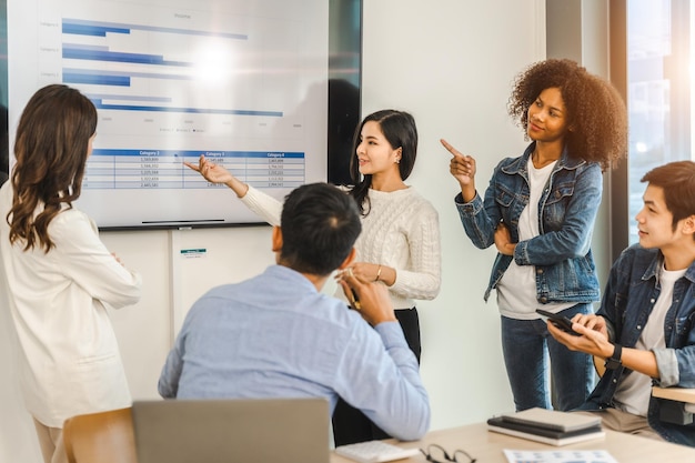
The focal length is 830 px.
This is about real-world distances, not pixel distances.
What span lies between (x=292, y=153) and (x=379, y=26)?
29.1 inches

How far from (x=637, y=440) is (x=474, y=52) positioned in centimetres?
243

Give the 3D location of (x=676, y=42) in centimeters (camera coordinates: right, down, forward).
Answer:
(150, -86, 377)

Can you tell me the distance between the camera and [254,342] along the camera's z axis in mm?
1571

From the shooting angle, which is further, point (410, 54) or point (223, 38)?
point (410, 54)

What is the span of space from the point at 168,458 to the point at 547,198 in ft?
6.43

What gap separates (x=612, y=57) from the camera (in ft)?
13.0

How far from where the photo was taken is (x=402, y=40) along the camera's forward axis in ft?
12.0

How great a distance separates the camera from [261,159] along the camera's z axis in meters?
3.22

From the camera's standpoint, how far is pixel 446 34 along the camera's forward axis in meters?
3.79

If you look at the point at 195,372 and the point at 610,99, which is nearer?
the point at 195,372

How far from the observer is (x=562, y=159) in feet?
9.83

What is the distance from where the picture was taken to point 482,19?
391cm

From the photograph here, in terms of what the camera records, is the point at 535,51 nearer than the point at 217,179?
No

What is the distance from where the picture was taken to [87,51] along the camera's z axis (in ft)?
9.28

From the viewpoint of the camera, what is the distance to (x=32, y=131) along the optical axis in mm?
2305

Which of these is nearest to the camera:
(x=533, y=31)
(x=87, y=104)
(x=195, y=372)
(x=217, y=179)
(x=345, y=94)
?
(x=195, y=372)

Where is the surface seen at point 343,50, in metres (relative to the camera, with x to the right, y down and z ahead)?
(-0.02, -0.74, 3.38)

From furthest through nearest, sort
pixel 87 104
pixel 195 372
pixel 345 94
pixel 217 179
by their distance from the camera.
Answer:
pixel 345 94 > pixel 217 179 > pixel 87 104 > pixel 195 372

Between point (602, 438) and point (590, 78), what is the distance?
1.64 m

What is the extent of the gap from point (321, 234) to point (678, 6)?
2756 millimetres

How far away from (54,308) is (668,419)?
1.71 m

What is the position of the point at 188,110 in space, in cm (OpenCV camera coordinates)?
(-59, -45, 305)
